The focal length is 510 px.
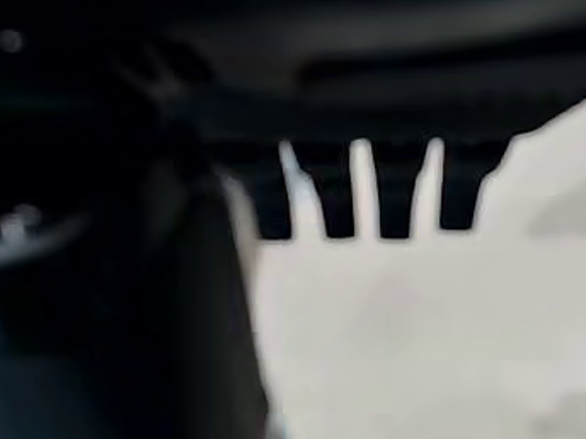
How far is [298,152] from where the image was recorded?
9.3cm

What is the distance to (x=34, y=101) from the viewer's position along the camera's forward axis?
0.059m

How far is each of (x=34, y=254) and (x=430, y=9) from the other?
0.143 ft

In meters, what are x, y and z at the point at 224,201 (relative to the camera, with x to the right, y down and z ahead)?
(-0.010, -0.003, 0.078)

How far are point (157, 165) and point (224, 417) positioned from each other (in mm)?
38

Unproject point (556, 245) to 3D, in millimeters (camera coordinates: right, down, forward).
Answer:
(167, 16, 303)

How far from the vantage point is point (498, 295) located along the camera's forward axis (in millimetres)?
334

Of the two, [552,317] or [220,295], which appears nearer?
[220,295]

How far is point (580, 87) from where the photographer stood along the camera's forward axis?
0.059 meters

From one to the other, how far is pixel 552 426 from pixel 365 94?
0.289 metres

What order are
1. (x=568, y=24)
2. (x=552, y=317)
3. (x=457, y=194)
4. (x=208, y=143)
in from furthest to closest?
(x=552, y=317) → (x=457, y=194) → (x=208, y=143) → (x=568, y=24)

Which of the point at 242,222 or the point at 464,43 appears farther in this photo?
the point at 242,222

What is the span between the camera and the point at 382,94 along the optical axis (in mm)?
61

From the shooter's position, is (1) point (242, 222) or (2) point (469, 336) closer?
(1) point (242, 222)

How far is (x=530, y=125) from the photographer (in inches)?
2.81

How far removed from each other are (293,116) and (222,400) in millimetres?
42

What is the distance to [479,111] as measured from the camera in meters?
0.066

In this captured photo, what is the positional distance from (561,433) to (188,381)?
277 millimetres

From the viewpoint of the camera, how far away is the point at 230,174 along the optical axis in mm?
97

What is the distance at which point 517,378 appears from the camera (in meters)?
0.303

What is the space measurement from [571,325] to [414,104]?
273mm

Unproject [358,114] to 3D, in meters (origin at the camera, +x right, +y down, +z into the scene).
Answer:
(0.008, -0.013, 0.066)

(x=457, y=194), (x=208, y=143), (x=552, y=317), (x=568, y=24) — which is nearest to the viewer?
(x=568, y=24)
